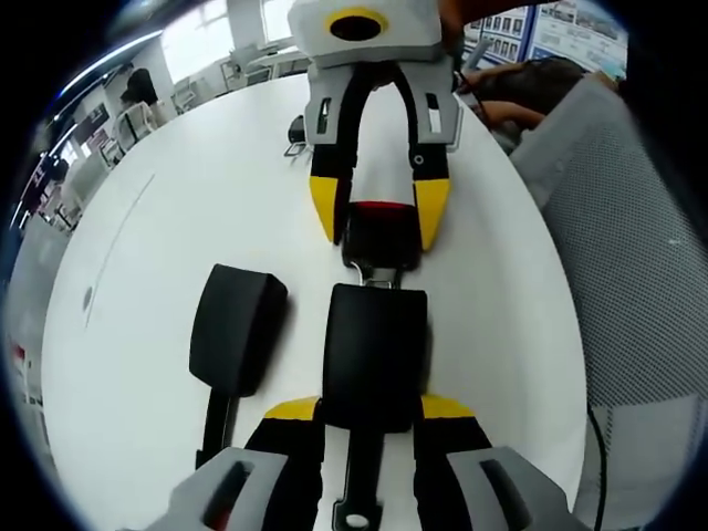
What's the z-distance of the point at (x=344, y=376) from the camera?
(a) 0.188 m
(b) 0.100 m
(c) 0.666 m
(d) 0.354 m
b
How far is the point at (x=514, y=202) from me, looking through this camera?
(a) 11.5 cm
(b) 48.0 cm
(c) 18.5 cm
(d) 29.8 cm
c
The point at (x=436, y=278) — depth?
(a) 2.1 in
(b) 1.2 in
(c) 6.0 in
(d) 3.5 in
c
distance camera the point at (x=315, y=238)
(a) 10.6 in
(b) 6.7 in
b
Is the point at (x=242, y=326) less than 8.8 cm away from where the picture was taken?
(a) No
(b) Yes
a
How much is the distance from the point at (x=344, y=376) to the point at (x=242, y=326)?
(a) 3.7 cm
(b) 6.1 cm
b
